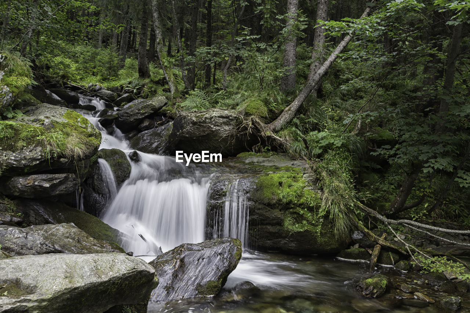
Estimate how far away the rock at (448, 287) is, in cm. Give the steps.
Endpoints: (439, 287), (455, 287)
Real size ~ 28.1 cm
Size in the image = 455 - 439 = 16 px
Focal length ~ 270 px
Depth = focal length * real size / size in the image = 270 * 28.1 / 16 = 474.2 cm
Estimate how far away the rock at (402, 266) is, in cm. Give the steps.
Endpoints: (394, 265), (409, 265)
Real size ~ 29.7 cm
Size in the image = 409 - 394 = 15 px
Depth = focal length * real size / size in the image = 270 * 29.7 / 15 = 534.6 cm
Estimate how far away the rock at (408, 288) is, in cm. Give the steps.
Endpoints: (399, 284), (415, 291)
Real size ~ 27.7 cm
Size in the image = sqrt((415 - 399)**2 + (291 - 284)**2) = 17 px
Depth = focal length * real size / size in the image = 270 * 27.7 / 17 = 439.9 cm
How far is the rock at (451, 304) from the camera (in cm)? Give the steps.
Endpoints: (439, 303), (461, 303)
Real size ~ 31.1 cm
Size in the image = 461 - 439 = 22 px
Depth = focal length * real size / size in the image = 270 * 31.1 / 22 = 381.7 cm
